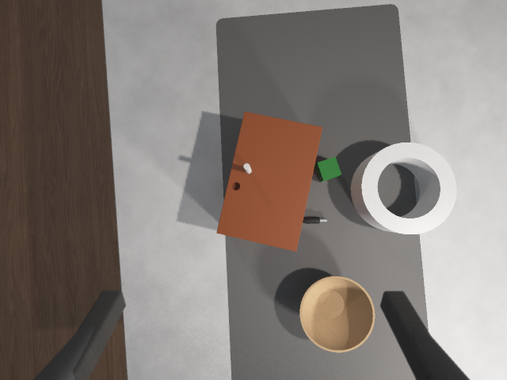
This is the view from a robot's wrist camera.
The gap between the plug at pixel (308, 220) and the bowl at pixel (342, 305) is 7.1 centimeters.
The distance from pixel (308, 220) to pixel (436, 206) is 15.7 centimeters.
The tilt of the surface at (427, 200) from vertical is 0 degrees.
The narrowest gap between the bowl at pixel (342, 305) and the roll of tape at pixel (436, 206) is 7.7 centimeters.
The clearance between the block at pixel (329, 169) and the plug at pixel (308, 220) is 4.9 centimeters.
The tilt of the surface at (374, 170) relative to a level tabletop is 0 degrees.
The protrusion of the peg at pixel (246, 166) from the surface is 3.4 centimeters.
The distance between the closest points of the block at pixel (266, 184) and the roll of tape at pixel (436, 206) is 6.5 centimeters.
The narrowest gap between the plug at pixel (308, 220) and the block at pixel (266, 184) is 0.7 centimeters.
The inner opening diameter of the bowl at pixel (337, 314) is 8.7 centimeters.
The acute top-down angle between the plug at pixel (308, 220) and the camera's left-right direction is 1 degree.
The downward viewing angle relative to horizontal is 85 degrees.
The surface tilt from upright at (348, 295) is 47 degrees.
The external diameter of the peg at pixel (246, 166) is 0.7 centimeters.
